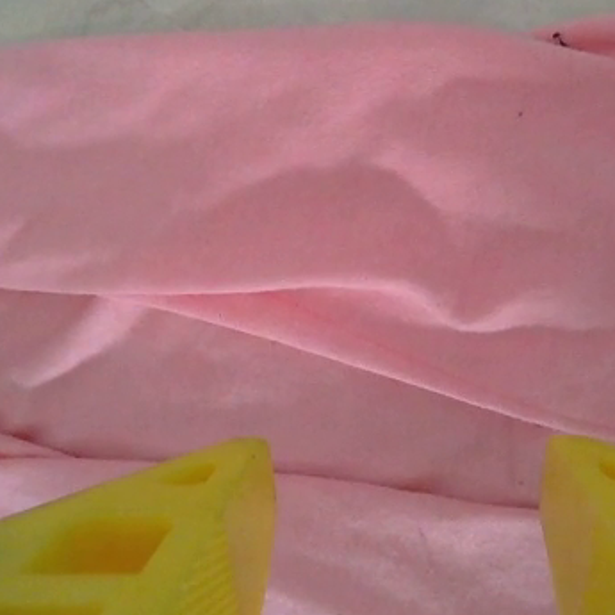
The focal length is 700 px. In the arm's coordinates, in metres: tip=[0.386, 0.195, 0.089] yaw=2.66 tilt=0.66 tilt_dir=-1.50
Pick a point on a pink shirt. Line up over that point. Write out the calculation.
Pink shirt: pixel (421, 243)
Going straight down, the gripper lands at: (525, 387)
Error right in the picture: about -0.025 m
Error up in the picture: about 0.033 m
Picture right, in the arm's axes = (cos(yaw), sin(yaw)) = (cos(2.66), sin(2.66)) = (-0.886, 0.463)
Picture up, in the arm's axes = (-sin(yaw), cos(yaw)) = (-0.463, -0.886)
Move = error right * picture right + error up * picture up = -0.025 * (-0.886, 0.463) + 0.033 * (-0.463, -0.886) = (0.007, -0.041) m
Goal = tip + move = (0.386, 0.195) + (0.007, -0.041) = (0.393, 0.154) m
Distance to move = sqrt(0.007^2 + (-0.041)^2) = 0.042 m
Lined up to begin with (within 0.02 m)? 0.042 >= 0.02, so no
